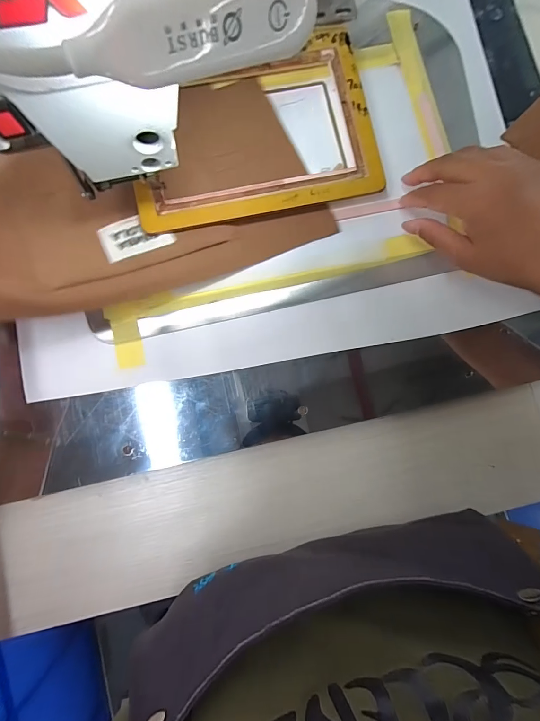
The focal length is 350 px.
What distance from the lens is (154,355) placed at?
322 millimetres

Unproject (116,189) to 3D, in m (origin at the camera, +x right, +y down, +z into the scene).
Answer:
(-0.146, -0.162, 0.336)

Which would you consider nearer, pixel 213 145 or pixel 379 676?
pixel 379 676

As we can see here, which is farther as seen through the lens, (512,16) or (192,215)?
(512,16)

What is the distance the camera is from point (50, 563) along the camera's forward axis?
29.8 cm

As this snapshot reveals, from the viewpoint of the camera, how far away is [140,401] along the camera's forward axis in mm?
313

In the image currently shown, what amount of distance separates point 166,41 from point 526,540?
342 mm

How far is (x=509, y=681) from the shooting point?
0.163 metres

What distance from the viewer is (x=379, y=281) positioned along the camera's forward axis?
0.339 metres

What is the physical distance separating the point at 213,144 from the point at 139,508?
1.149 ft

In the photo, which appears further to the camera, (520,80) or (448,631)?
(520,80)

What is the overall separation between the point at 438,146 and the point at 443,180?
0.092 m

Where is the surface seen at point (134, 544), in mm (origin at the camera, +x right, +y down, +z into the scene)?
(-120, 163, 309)

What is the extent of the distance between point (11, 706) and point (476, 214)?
657 millimetres

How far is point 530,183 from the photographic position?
0.244 metres

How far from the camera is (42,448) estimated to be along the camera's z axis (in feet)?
1.279

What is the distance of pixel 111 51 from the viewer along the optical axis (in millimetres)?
136

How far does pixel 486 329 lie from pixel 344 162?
0.768 feet

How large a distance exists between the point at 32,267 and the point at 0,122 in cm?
12.3

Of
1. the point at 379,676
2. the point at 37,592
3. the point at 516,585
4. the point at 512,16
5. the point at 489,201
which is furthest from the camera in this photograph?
the point at 512,16

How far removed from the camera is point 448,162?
28.7cm

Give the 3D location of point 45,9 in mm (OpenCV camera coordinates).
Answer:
(-91, -142, 145)

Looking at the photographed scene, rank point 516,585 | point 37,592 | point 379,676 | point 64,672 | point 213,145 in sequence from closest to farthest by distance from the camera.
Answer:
point 379,676
point 516,585
point 37,592
point 213,145
point 64,672
